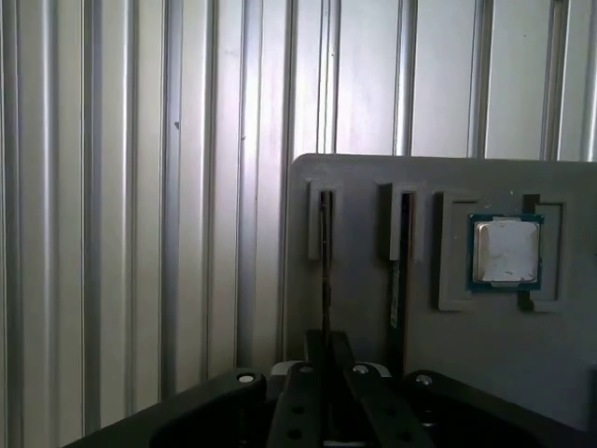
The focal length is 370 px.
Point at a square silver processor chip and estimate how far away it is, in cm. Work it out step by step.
Pixel: (506, 259)
Edge pixels: (504, 286), (508, 218)
Size in the image = sqrt((508 - 504)**2 + (286 - 218)**2) = 68 px
Real size ~ 3.3 cm
Distance from the camera = focal length * real size / size in the image = 370 * 3.3 / 68 = 18.0 cm
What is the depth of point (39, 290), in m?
0.19
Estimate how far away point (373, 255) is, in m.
0.18
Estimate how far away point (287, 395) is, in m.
0.10
